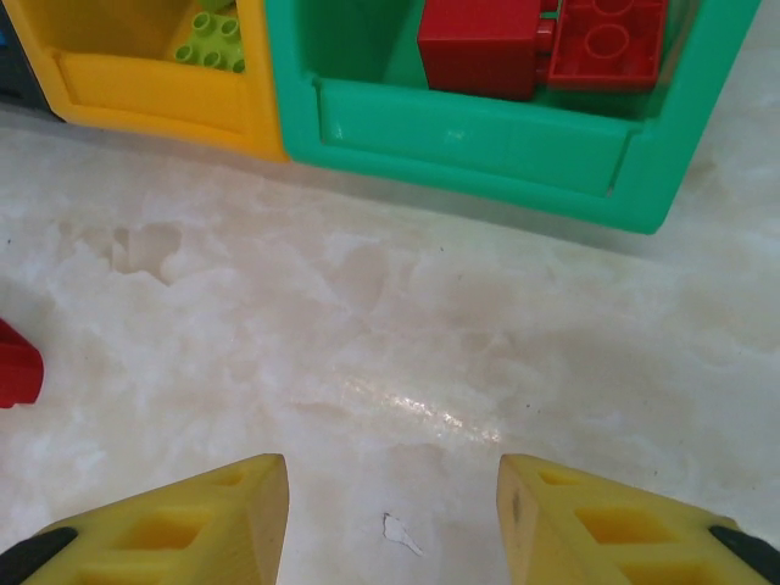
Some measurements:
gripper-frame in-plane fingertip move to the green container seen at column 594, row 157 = right 0.05 meters and up 0.05 meters
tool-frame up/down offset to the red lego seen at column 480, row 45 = up 0.08 meters
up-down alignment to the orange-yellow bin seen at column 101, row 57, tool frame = up 0.08 meters
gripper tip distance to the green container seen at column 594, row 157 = 0.10 meters
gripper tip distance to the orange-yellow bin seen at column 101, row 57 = 0.19 meters
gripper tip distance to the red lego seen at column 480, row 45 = 0.13 meters
